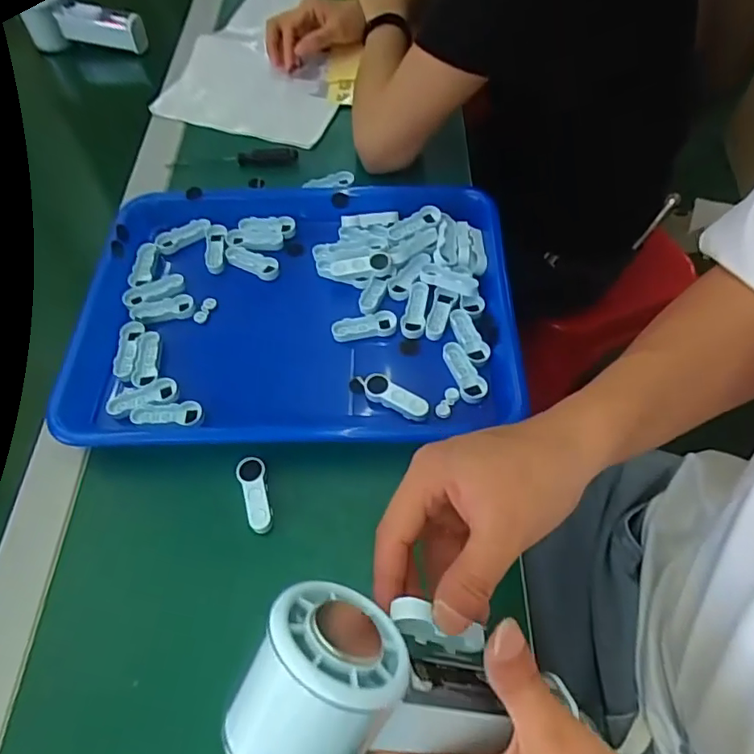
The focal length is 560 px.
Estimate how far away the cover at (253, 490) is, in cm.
37.4
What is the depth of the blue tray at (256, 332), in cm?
44.9
